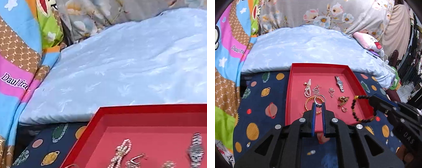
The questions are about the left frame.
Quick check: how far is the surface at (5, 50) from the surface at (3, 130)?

~34.9 centimeters

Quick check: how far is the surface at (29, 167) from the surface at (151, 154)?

~25.5 centimeters

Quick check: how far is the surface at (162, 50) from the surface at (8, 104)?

~50.3 centimeters

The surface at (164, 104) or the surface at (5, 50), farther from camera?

the surface at (5, 50)

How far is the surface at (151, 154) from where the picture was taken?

~29.0 centimeters

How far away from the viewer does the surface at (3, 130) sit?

~47.2 centimeters

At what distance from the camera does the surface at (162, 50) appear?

~61.6 centimeters

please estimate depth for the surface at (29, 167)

~36.6 centimeters

